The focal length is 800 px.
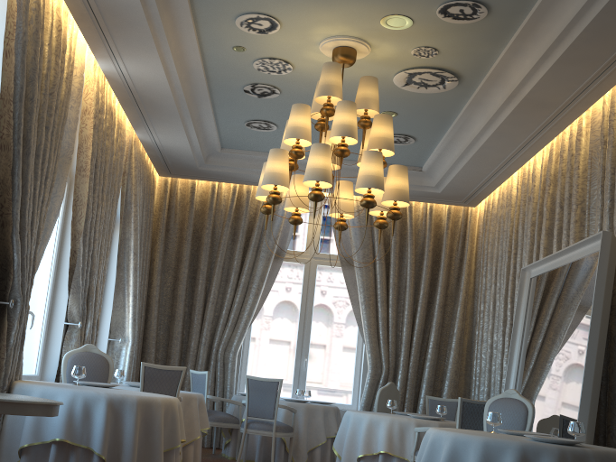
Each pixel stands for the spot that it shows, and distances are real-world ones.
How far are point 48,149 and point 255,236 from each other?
19.0 ft

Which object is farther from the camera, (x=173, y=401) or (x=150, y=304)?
(x=150, y=304)

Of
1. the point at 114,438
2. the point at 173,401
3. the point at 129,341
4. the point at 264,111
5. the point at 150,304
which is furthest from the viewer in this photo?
the point at 150,304

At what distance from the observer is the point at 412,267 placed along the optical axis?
12378 millimetres

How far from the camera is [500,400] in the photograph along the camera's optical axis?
7504 millimetres

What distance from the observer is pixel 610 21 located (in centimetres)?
640

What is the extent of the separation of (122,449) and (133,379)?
5.26m

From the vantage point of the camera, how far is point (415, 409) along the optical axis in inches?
480

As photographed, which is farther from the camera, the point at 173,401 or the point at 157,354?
the point at 157,354

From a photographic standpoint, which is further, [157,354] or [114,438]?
[157,354]

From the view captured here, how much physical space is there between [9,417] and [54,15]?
3.48 m

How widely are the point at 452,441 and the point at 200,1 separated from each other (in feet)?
14.1

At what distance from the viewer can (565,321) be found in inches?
304

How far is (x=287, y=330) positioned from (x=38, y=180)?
506 inches

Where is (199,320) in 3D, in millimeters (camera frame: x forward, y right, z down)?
(12053, -1653, 1365)

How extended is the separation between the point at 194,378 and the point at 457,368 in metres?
4.02

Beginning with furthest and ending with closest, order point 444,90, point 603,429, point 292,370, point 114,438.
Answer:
point 292,370
point 444,90
point 603,429
point 114,438

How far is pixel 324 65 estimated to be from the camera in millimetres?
7507

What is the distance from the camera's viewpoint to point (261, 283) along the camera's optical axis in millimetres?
12156

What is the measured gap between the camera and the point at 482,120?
920 centimetres

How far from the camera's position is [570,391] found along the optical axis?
725 centimetres

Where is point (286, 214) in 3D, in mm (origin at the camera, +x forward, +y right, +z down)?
(12696, -340, -263)

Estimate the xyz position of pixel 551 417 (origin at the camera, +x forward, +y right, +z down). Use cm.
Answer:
(759, 225, 173)
